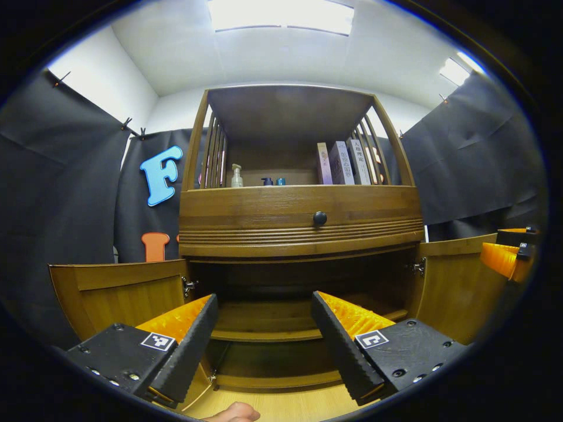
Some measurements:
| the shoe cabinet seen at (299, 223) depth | 12.2 inches |
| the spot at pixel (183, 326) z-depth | 3.1 inches |
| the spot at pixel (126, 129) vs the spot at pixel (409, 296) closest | the spot at pixel (409, 296) |
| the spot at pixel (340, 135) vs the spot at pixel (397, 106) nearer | the spot at pixel (340, 135) |
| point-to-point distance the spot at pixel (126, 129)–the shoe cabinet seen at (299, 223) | 41.1 inches |
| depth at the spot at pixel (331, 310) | 4.3 inches |
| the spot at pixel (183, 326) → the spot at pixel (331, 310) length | 3.8 inches |
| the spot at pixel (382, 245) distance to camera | 12.0 inches |
